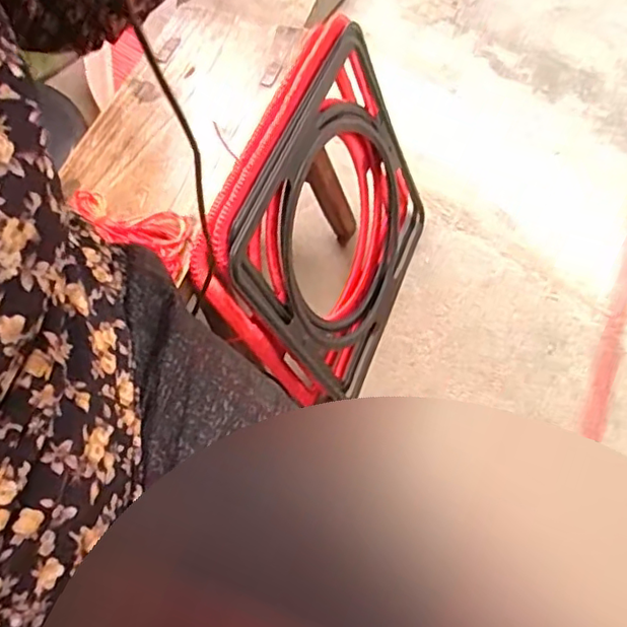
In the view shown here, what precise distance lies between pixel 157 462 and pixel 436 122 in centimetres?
95.3

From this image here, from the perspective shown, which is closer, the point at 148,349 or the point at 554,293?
the point at 148,349

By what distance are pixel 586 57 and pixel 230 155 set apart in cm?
87.7

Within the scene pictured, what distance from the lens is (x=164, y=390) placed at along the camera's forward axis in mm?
298

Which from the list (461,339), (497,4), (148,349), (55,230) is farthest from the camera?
(497,4)

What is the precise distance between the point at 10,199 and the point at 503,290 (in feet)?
2.559

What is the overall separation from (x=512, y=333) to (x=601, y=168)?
1.245 feet

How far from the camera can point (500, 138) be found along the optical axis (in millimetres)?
1079

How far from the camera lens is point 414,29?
4.017ft

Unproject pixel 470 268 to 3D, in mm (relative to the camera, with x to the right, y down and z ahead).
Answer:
(229, -66, 903)

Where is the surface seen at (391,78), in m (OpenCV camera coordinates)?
(0.143, -0.433, 1.138)

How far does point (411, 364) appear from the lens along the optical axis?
837 millimetres

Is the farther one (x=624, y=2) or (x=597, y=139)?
(x=624, y=2)

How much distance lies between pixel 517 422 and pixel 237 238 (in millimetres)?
457

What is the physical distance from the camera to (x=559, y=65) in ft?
3.772

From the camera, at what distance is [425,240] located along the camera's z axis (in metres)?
0.930

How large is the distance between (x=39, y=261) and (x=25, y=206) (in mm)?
18

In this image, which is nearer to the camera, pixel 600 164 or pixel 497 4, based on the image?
pixel 600 164

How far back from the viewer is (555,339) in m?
0.836

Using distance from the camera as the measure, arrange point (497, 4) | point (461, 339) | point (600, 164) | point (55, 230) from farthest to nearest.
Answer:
point (497, 4) > point (600, 164) > point (461, 339) > point (55, 230)

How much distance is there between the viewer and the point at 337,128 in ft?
2.419

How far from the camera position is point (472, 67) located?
3.858ft

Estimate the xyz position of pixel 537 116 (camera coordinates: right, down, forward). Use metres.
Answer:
(0.400, -0.353, 1.106)
